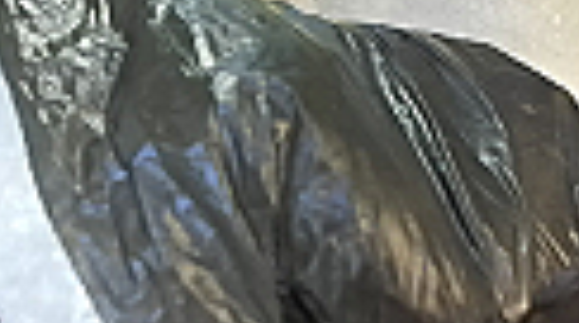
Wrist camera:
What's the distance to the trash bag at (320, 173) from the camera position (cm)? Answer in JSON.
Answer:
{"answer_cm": 11.8}
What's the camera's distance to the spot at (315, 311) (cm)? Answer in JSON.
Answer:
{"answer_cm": 11.7}
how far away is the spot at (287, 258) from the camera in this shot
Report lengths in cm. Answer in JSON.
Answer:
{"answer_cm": 11.8}
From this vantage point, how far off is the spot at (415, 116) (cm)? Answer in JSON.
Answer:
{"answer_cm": 13.6}
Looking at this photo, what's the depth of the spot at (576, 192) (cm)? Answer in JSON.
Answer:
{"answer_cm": 13.7}
